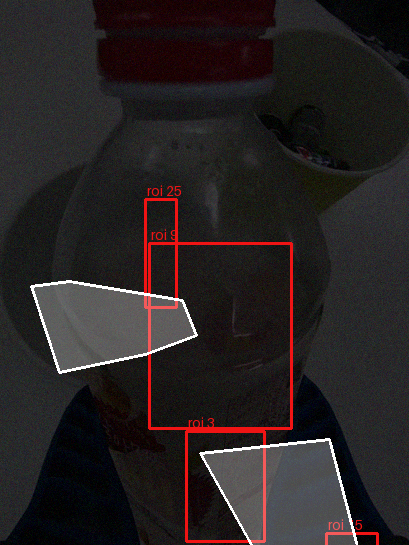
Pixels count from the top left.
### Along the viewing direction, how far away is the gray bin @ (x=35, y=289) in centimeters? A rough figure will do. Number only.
32

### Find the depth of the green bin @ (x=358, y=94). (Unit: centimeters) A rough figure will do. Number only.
42

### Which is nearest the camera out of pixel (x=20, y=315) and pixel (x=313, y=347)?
pixel (x=20, y=315)

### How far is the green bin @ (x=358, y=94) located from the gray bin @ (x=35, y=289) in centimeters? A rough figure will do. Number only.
44

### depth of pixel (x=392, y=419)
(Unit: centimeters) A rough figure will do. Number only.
49

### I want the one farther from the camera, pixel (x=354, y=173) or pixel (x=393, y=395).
pixel (x=393, y=395)

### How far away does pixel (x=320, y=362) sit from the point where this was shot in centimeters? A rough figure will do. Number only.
50

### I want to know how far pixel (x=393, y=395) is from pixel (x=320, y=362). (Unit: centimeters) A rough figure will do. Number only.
12

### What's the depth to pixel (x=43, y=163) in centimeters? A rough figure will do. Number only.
53

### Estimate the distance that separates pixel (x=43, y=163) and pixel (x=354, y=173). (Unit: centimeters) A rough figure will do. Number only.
45

